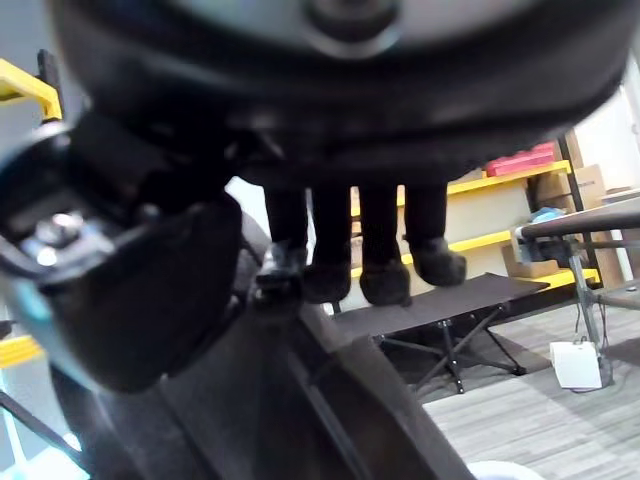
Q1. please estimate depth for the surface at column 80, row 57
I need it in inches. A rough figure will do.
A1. 2 in

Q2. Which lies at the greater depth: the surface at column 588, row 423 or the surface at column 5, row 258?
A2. the surface at column 588, row 423

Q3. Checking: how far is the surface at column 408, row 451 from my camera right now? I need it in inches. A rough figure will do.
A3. 4 in

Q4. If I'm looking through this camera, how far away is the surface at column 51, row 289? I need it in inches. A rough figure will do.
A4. 3 in

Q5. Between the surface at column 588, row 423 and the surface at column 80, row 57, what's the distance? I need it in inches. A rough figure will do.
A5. 60 in

